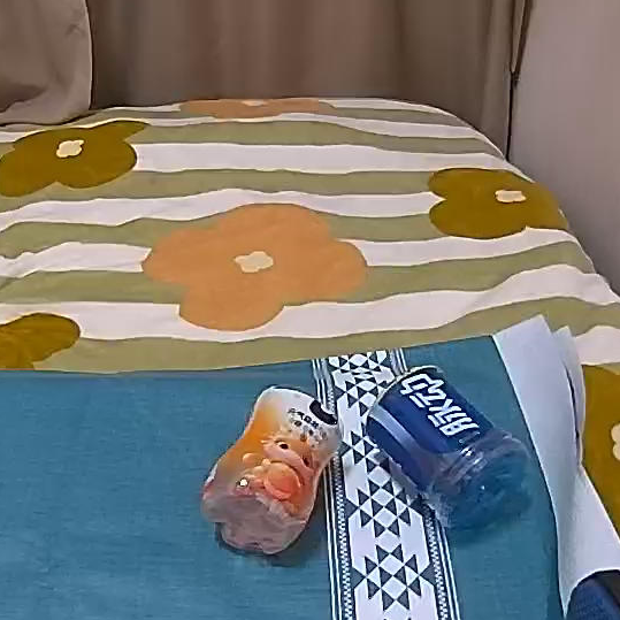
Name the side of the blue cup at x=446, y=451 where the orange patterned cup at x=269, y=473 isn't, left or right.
right

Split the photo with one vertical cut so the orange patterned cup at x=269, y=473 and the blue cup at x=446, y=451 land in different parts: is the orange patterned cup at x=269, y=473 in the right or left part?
left

